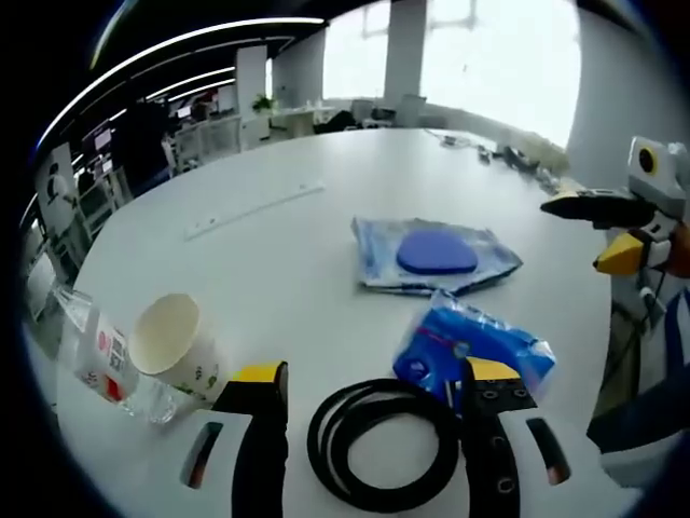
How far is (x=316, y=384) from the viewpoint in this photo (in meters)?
0.17

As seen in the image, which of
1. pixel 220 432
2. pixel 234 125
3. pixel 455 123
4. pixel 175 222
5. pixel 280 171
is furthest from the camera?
pixel 455 123

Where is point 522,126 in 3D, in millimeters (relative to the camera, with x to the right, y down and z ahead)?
(1455, -1305, 1474)

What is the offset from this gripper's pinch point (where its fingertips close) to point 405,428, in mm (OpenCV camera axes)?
(33, 76, 19)

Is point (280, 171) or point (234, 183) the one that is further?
point (280, 171)

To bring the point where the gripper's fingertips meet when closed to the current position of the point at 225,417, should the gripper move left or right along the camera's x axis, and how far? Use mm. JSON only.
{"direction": "left", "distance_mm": 47}

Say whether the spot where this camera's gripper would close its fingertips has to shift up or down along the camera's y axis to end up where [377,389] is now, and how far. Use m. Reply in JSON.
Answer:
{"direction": "down", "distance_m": 0.046}

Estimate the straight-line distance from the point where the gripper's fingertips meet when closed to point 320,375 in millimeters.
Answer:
77

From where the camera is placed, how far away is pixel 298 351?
19.2cm

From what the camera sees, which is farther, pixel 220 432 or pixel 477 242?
pixel 477 242

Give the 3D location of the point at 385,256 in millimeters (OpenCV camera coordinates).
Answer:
(22, -12, 275)

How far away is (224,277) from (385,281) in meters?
0.20

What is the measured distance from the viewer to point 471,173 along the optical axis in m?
0.60

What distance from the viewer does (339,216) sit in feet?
1.20

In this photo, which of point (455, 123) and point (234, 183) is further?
point (455, 123)

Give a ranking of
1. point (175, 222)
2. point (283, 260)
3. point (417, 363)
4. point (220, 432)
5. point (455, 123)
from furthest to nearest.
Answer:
1. point (455, 123)
2. point (175, 222)
3. point (283, 260)
4. point (417, 363)
5. point (220, 432)

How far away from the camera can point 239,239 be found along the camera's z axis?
31.4 cm

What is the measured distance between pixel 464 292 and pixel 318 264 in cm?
17.9

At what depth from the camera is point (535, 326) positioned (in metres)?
0.21

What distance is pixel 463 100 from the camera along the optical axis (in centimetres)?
177.2

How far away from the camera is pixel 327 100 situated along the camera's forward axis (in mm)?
3062

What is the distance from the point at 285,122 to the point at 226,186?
3208 mm

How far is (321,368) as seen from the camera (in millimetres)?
181

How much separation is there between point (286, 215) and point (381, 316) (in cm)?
24.7

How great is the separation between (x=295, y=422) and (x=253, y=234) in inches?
10.84

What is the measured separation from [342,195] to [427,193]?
0.18 metres

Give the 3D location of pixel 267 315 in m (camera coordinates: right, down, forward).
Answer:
(-0.103, 0.051, 0.218)
